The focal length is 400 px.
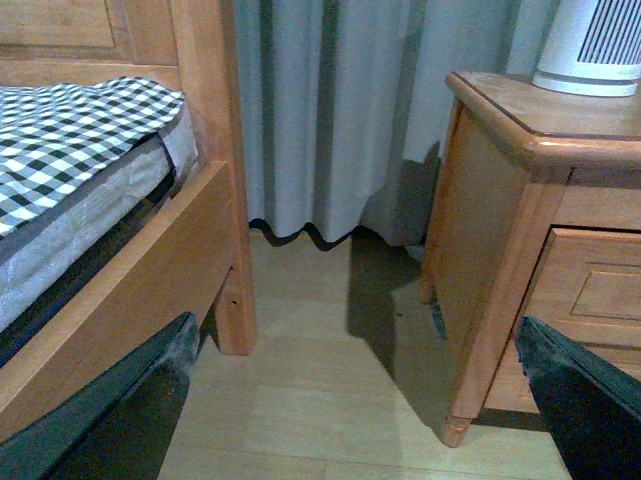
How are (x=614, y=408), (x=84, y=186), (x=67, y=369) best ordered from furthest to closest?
(x=84, y=186)
(x=67, y=369)
(x=614, y=408)

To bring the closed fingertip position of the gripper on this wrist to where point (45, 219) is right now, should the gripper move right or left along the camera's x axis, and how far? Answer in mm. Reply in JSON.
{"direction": "left", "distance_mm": 195}

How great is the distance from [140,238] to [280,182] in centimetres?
62.6

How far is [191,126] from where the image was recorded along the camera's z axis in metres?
0.502

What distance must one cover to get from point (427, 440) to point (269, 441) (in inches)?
9.50

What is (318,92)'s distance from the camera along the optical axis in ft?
2.880

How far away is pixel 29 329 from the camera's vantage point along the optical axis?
261mm

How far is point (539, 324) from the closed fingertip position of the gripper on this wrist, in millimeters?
44

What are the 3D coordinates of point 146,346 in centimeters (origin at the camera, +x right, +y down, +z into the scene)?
(-3.7, 2.1, 8.5)

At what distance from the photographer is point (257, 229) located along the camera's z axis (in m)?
1.151

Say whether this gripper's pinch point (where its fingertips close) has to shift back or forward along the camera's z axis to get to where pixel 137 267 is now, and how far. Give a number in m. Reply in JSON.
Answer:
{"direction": "forward", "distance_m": 0.223}

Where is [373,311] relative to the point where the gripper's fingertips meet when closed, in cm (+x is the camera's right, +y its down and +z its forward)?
(10.6, 12.2, 77.1)

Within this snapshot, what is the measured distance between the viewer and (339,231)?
1.040m

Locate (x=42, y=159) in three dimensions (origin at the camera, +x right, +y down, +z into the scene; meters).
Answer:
(-0.202, -0.063, 0.288)

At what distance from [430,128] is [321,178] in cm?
27.8

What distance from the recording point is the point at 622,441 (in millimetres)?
71

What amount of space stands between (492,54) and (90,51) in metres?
0.706

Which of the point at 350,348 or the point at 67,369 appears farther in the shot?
the point at 350,348

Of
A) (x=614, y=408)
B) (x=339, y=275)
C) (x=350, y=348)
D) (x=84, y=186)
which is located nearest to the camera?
(x=614, y=408)

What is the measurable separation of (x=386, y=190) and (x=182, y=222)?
665 mm

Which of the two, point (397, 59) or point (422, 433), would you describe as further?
point (397, 59)

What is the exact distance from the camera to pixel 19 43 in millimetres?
486

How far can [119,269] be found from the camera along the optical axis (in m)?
0.311

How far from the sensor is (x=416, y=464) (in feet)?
1.896

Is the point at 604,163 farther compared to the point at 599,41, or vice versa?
the point at 599,41

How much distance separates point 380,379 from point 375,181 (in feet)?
1.612

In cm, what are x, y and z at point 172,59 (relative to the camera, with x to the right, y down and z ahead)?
(-17.4, -22.0, 46.8)
